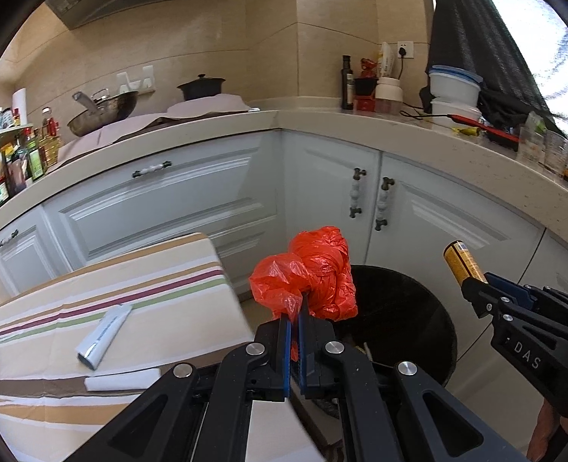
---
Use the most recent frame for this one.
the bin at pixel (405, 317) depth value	0.370 meters
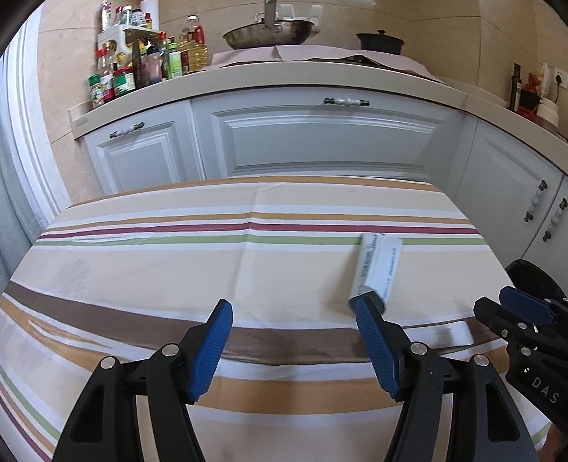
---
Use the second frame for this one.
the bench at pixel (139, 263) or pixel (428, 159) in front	the bench at pixel (139, 263)
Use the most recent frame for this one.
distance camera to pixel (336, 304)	0.172 meters
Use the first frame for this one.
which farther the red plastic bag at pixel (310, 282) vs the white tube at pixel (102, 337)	the white tube
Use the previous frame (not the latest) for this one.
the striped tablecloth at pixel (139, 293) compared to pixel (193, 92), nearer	the striped tablecloth at pixel (139, 293)
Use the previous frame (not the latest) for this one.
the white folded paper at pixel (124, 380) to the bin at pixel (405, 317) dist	0.443 meters
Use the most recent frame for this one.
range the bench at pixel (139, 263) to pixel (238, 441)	0.197 meters
